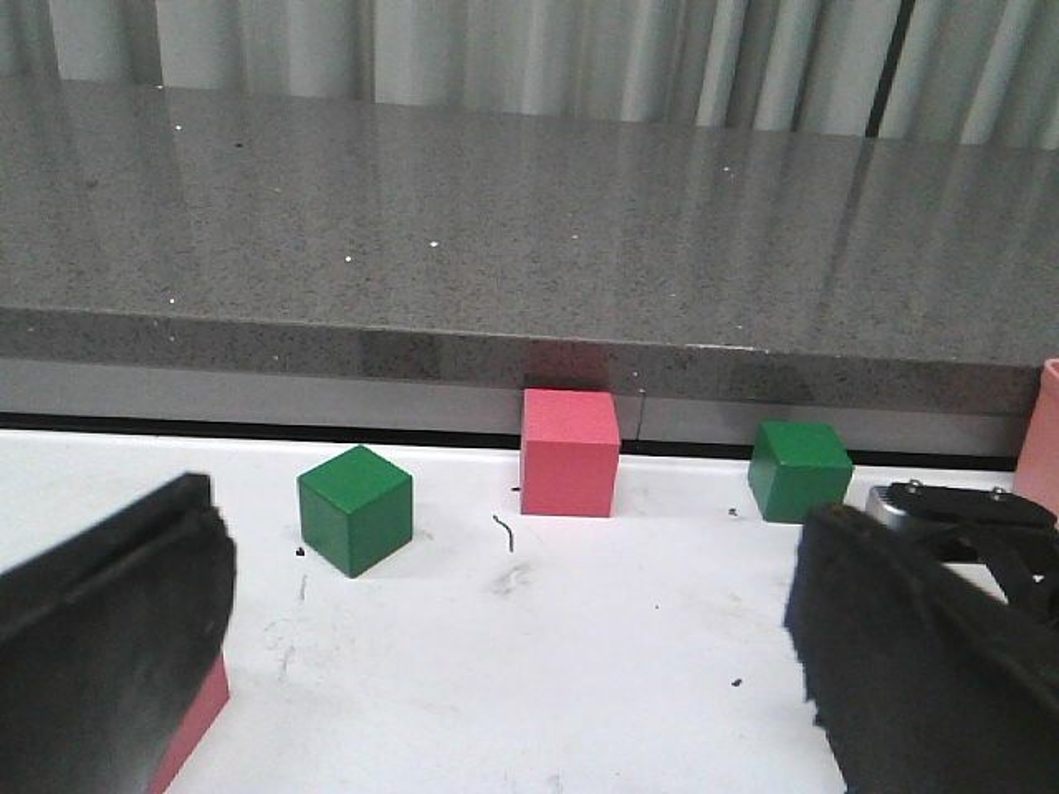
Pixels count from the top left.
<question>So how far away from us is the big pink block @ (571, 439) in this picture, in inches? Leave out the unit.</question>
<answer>19.6</answer>
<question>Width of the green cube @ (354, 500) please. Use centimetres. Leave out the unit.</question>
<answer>7.4</answer>
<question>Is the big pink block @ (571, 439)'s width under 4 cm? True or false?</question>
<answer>False.</answer>
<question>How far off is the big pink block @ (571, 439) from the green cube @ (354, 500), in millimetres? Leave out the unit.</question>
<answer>135</answer>
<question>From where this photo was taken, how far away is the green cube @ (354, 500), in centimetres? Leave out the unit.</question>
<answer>45.3</answer>
